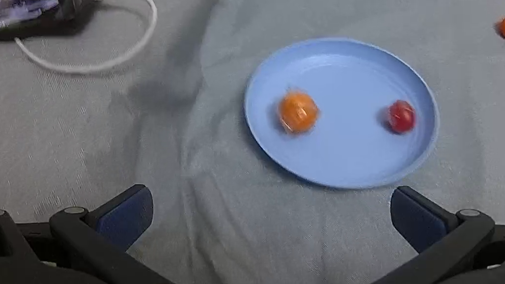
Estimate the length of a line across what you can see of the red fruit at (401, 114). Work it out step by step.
Actual size ≈ 3.4 cm
Endpoints: (401, 99), (401, 133)
Apparent size = 133 - 99 = 34 px
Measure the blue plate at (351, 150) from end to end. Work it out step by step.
Actual size ≈ 20.0 cm
Endpoints: (246, 90), (437, 137)
Apparent size = √((437 - 246)² + (137 - 90)²) = 197 px
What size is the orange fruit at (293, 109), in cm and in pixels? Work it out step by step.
Actual size ≈ 4.0 cm
Endpoints: (282, 98), (311, 127)
Apparent size = √((311 - 282)² + (127 - 98)²) = 41 px
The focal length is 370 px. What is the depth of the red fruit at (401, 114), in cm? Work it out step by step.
Depth = focal length · actual size / apparent size = 370 · 3.4 / 34 = 37.0 cm
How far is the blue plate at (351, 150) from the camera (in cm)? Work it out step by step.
Depth = focal length · actual size / apparent size = 370 · 20.0 / 197 = 37.6 cm
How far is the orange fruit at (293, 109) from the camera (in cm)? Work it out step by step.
Depth = focal length · actual size / apparent size = 370 · 4.0 / 41 = 36.1 cm
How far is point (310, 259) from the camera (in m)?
0.28
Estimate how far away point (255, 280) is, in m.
0.26
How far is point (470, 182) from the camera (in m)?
0.32
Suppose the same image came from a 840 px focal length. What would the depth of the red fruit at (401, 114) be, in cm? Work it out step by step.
Depth = focal length · actual size / apparent size = 840 · 3.4 / 34 = 84.0 cm
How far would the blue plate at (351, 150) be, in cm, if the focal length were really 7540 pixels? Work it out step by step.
Depth = focal length · actual size / apparent size = 7540 · 20.0 / 197 = 765.5 cm
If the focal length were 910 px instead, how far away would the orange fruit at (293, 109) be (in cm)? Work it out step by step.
Depth = focal length · actual size / apparent size = 910 · 4.0 / 41 = 88.8 cm
